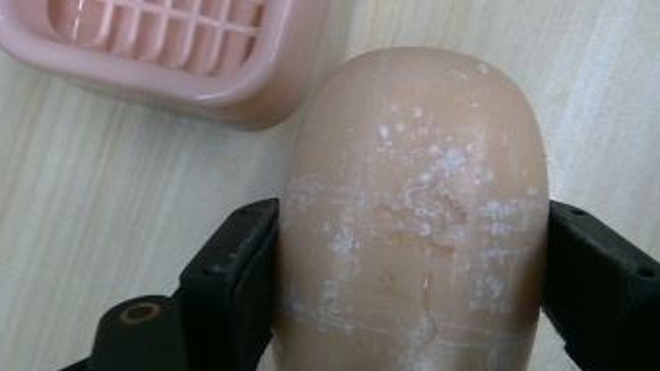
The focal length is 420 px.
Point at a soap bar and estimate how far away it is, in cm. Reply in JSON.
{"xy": [414, 232], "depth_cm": 7.5}
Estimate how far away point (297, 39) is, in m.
0.109
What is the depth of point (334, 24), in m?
0.140
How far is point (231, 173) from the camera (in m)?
0.143
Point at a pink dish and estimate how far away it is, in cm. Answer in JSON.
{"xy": [247, 94], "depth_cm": 10.7}
